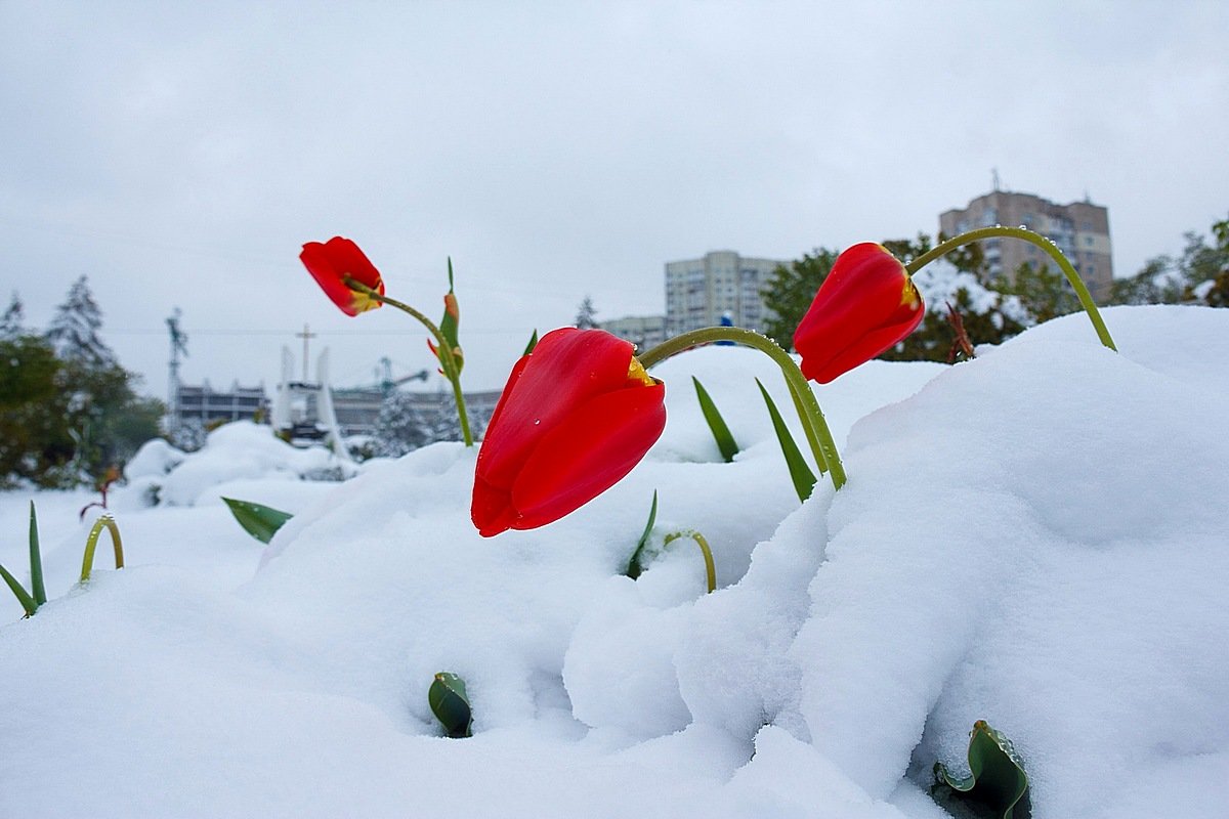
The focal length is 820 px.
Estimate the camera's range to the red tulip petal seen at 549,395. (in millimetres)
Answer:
Approximately 234 millimetres.
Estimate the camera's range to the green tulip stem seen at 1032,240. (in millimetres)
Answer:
Approximately 319 millimetres.
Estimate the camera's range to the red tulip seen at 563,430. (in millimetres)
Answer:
Approximately 231 millimetres.
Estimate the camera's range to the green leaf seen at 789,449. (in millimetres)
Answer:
Approximately 325 millimetres.
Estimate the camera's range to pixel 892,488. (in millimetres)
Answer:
Approximately 253 millimetres.
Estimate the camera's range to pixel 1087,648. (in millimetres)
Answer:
Approximately 220 millimetres.
